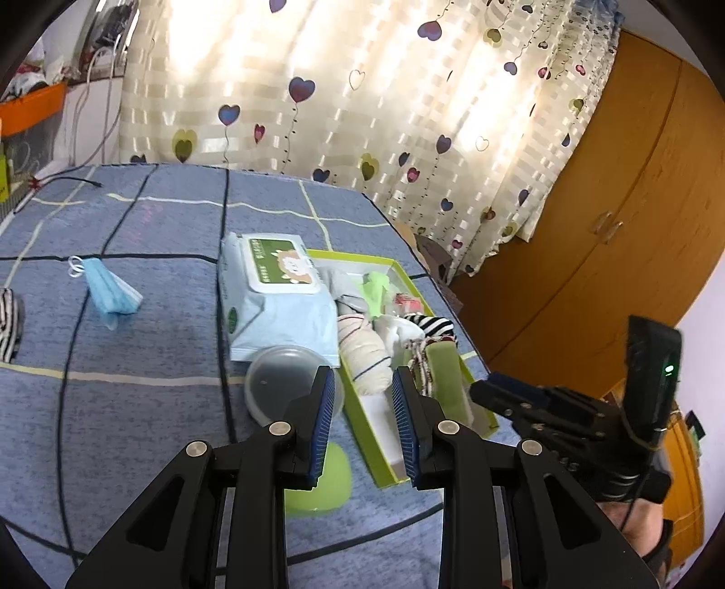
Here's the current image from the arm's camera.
In this photo, of the spot at (164, 416) and the spot at (533, 135), the one closer to the camera is the spot at (164, 416).
Along the camera's viewing axis, the spot at (360, 82) is 0.481 m out.
From the camera's viewpoint, the closer of the spot at (435, 237) and the spot at (235, 117) is the spot at (235, 117).
Seen from the camera, the spot at (229, 151) lies at a depth of 0.482 m.
The estimated depth of the spot at (417, 233) from the camera is 0.999 m.
